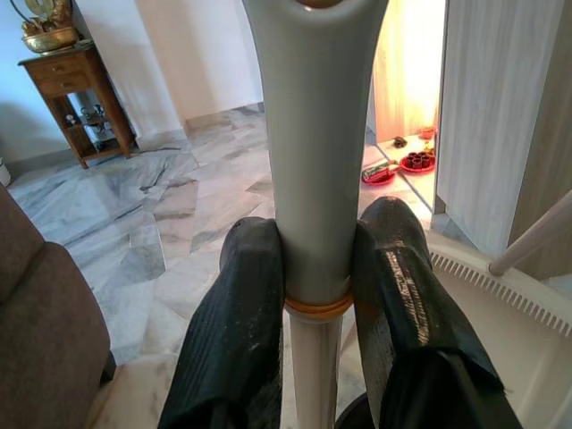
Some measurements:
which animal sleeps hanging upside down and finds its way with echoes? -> a bat
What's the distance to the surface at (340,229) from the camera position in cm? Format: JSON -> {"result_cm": 8.5}
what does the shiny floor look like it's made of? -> marble or marble-look tile
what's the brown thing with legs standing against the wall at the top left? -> it's a small wooden side table with a drawer.
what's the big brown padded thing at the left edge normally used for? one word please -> sitting
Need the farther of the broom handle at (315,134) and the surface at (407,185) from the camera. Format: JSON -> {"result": "surface at (407,185)"}
